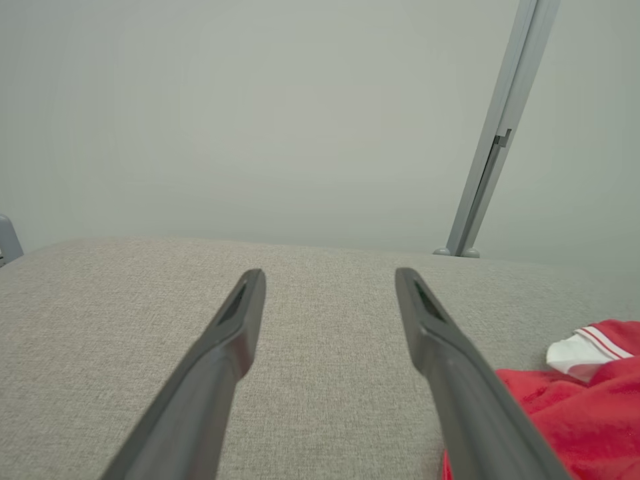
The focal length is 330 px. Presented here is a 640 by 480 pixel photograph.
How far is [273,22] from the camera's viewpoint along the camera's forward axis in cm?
54.2

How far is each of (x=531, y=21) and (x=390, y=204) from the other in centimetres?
39.1

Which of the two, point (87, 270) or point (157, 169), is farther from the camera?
point (157, 169)

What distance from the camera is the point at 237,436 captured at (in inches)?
7.12

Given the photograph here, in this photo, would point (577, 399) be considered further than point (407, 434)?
No

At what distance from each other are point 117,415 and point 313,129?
1.756ft

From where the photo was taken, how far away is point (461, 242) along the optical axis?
725 millimetres

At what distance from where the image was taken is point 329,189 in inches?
26.21

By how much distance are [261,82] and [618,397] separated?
24.13 inches

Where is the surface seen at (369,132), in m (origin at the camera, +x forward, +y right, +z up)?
(0.615, 0.093, 0.199)

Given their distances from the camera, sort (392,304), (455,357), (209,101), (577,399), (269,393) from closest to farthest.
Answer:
(455,357)
(577,399)
(269,393)
(392,304)
(209,101)

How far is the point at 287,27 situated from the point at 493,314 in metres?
0.53

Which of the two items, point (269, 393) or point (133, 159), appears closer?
point (269, 393)

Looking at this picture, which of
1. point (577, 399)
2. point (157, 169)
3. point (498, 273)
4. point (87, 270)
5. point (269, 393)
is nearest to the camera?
point (577, 399)

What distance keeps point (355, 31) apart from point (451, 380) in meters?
0.61

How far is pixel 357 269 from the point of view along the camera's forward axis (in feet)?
1.19

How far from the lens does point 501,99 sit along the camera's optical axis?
1.927 feet

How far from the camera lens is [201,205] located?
2.246 feet

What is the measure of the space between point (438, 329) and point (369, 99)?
0.58m

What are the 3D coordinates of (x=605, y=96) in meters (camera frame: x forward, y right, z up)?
(0.576, 0.532, 0.271)

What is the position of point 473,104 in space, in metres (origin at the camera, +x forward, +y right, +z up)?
(0.589, 0.279, 0.247)

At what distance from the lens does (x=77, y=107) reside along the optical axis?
60.2 centimetres

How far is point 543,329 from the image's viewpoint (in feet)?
0.92
